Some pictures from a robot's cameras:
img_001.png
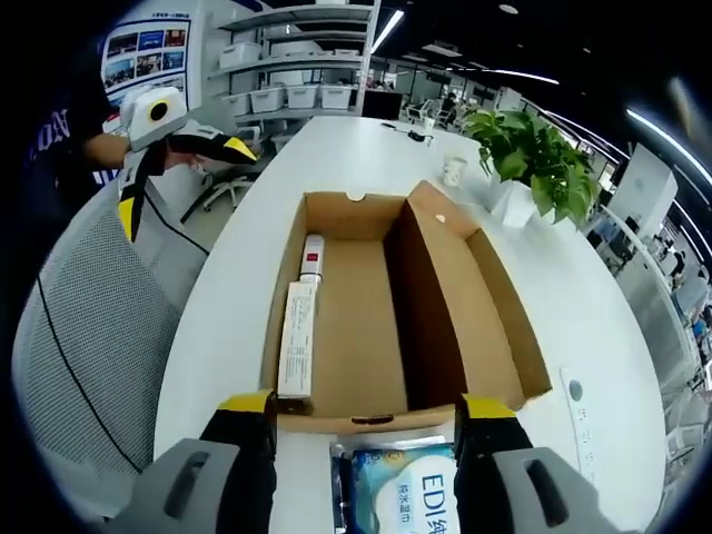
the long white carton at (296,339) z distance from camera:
7.6 inches
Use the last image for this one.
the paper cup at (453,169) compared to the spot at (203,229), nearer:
The paper cup at (453,169)
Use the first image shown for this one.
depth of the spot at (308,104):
64.1 inches
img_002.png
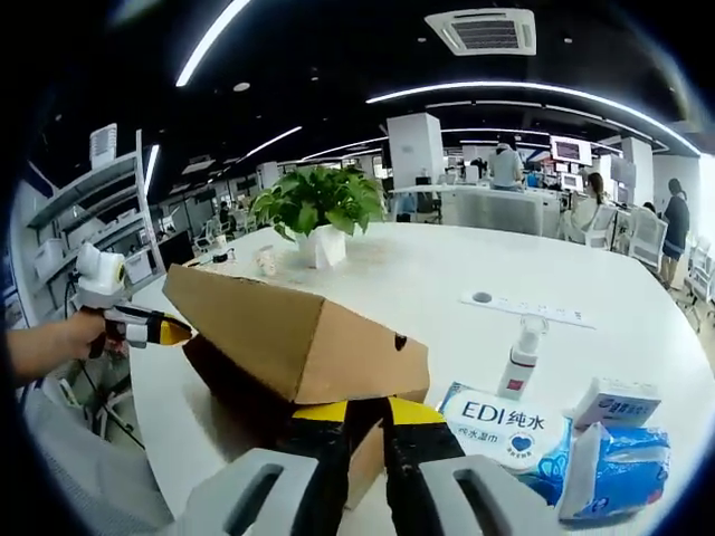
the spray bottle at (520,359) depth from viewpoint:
7.0 inches
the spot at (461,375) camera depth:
10.9 inches
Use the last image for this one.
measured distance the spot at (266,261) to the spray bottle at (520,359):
27.7 inches
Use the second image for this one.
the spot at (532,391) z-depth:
8.8 inches
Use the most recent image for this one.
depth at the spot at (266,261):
27.2 inches
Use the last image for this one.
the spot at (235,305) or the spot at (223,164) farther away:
The spot at (223,164)
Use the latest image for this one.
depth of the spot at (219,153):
168.7 inches
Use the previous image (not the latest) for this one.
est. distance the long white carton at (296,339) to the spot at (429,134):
54.9 inches
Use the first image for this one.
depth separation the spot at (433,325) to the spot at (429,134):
35.6 inches
